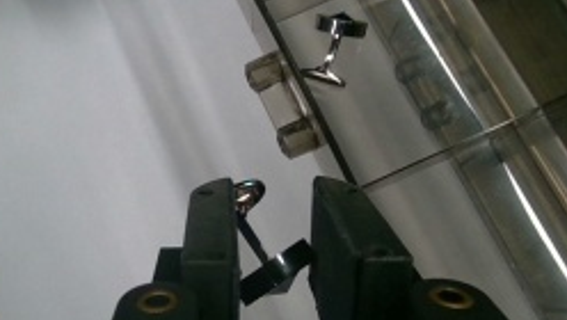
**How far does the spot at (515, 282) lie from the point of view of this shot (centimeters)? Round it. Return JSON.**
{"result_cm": 24}

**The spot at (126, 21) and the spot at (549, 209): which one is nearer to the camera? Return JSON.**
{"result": "spot at (549, 209)"}

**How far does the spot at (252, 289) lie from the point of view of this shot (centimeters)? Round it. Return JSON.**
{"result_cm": 9}

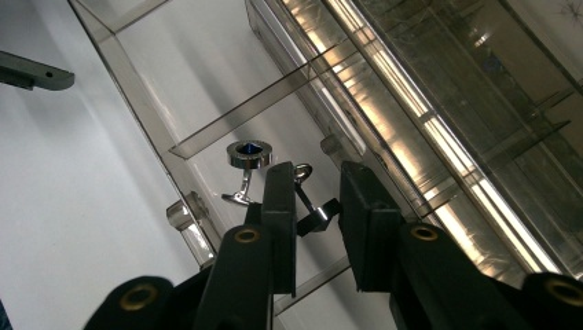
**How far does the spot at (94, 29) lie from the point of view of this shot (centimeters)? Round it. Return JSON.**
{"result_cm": 12}

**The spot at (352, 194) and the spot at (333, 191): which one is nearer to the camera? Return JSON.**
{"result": "spot at (352, 194)"}

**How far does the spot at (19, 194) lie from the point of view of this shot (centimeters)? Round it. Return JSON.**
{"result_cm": 20}

